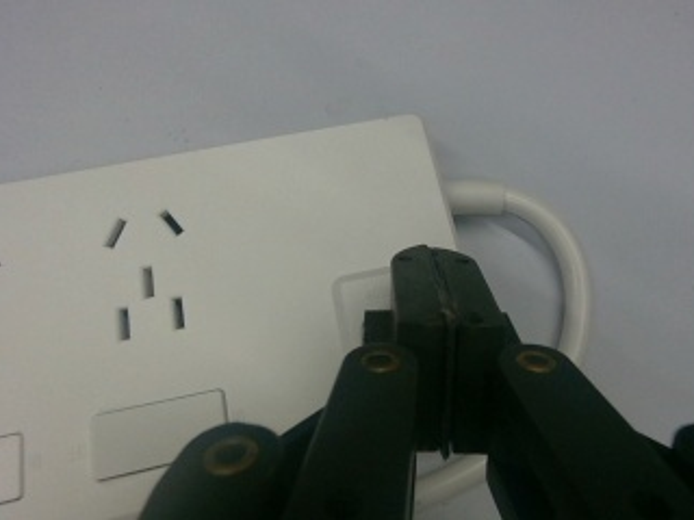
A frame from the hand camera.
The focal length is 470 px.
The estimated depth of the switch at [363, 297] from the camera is 4.5 inches.
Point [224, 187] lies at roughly 5.0 inches from the camera.
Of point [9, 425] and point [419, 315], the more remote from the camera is point [9, 425].
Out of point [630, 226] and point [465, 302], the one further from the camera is point [630, 226].
